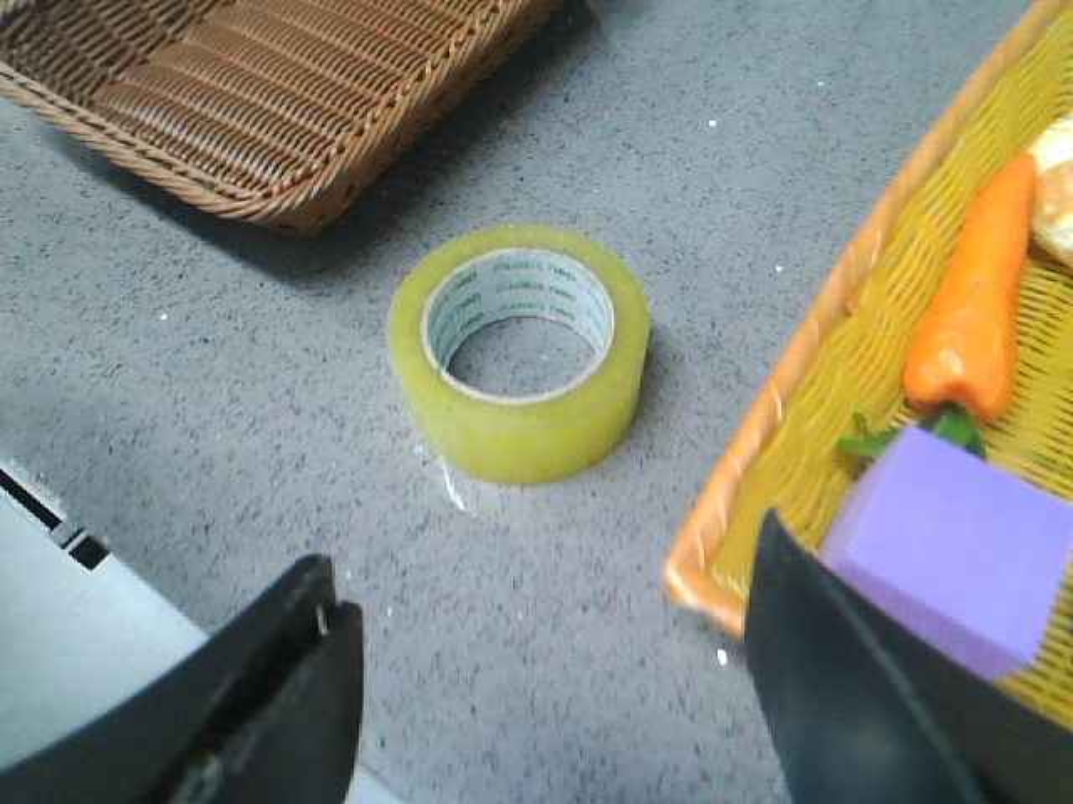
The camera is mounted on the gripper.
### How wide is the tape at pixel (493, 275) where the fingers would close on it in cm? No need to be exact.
10 cm

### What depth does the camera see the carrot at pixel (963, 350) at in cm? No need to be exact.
33 cm

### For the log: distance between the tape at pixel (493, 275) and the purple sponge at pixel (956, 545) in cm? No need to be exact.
22 cm

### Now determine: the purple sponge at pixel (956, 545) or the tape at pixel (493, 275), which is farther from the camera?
The tape

